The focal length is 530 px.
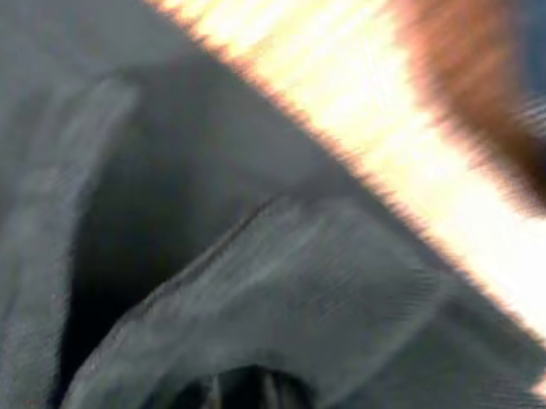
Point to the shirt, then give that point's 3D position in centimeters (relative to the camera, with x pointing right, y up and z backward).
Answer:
[274, 295], at (0.0, -1.8, -10.2)

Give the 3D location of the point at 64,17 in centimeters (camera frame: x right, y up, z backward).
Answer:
(-4.1, 3.7, -10.1)

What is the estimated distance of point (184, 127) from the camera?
102 millimetres

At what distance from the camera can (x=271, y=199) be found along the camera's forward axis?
10.3cm

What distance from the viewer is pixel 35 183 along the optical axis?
10.2 centimetres

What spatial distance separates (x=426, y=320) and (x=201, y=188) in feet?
0.17

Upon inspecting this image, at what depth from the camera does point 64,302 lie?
102mm

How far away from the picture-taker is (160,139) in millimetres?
102

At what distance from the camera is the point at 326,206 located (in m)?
0.10

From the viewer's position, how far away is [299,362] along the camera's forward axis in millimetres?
102

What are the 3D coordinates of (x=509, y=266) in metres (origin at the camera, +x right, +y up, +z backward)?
(0.045, -0.012, -0.103)

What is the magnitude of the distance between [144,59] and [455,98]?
0.06m

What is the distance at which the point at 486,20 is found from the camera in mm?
102

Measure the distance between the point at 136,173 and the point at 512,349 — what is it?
0.264 feet

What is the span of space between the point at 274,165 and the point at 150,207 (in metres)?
0.03
